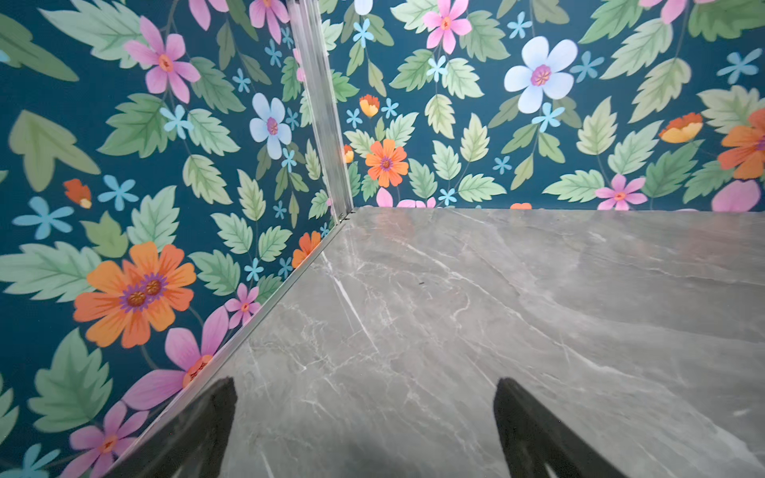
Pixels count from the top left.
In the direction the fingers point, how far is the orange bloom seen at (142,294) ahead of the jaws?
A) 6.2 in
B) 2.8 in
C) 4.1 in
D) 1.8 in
A
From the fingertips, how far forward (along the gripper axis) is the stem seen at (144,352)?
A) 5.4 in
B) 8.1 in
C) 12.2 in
A
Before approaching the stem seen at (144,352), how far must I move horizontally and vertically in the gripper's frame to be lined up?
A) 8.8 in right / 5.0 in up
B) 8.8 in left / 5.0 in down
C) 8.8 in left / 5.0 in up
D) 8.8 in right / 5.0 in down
B
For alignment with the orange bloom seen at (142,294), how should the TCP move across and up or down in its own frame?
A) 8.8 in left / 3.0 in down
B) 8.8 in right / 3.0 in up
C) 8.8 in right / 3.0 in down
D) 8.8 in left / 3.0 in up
A
